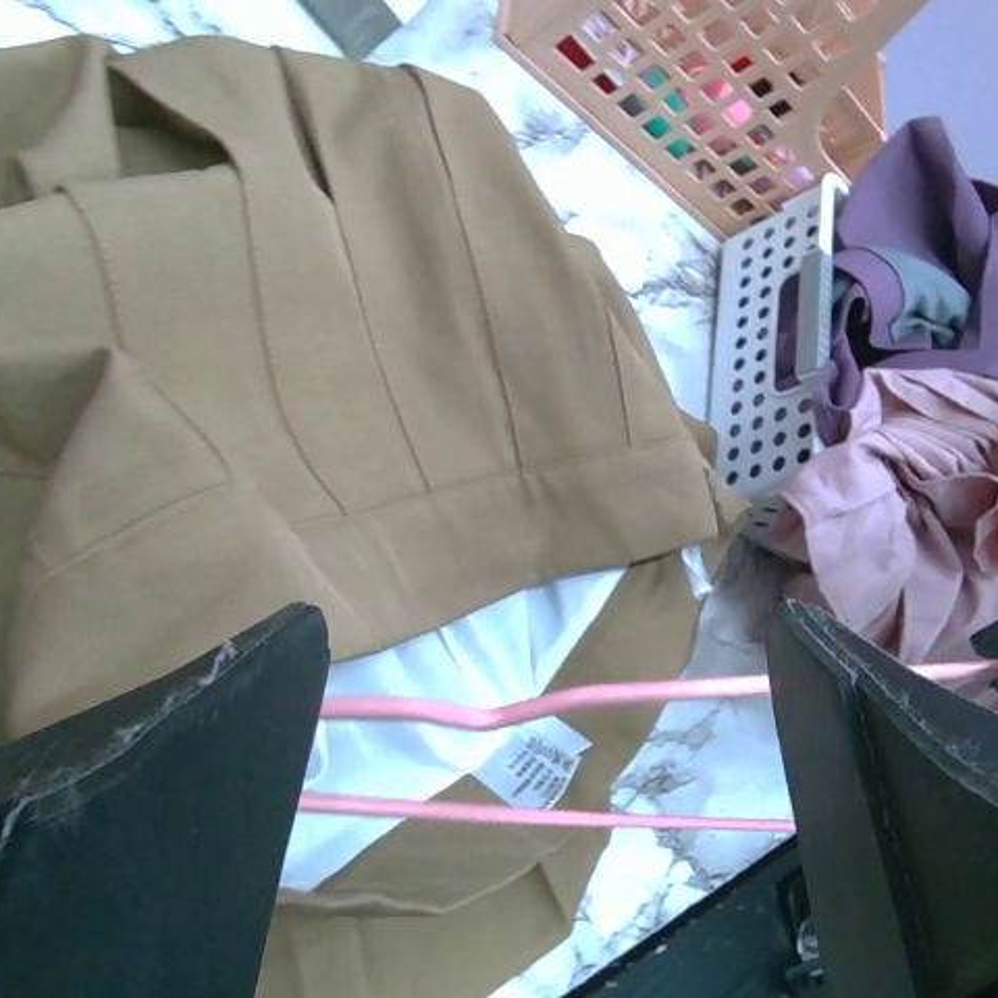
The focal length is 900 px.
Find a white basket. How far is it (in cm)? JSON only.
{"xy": [759, 416], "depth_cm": 49.1}
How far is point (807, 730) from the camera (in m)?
0.12
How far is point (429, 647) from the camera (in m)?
0.30
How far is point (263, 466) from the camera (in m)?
0.25
